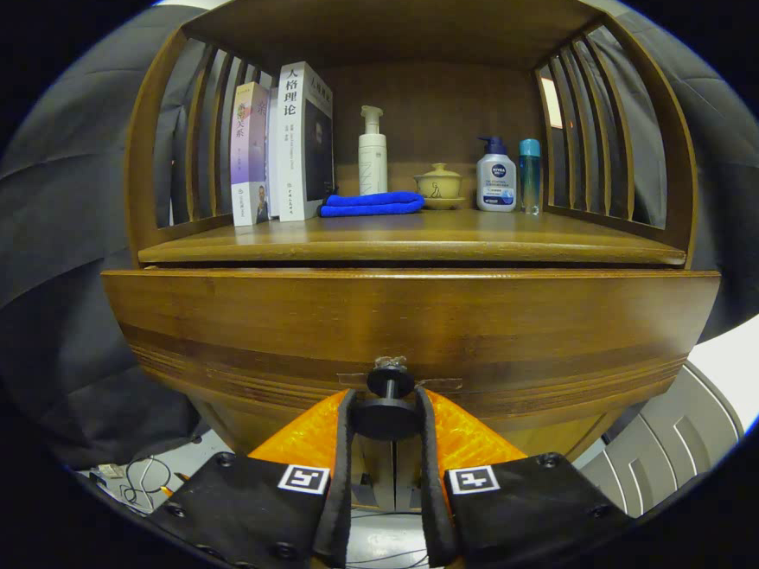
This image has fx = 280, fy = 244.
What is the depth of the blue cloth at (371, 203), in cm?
35.8
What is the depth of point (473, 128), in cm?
42.9
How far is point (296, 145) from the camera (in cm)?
29.4
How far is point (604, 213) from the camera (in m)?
0.282
